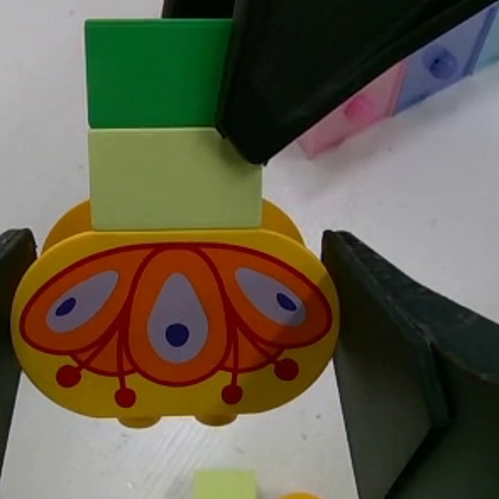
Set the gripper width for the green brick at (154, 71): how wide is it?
around 2.3 centimeters
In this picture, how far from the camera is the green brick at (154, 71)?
around 11.6 centimeters
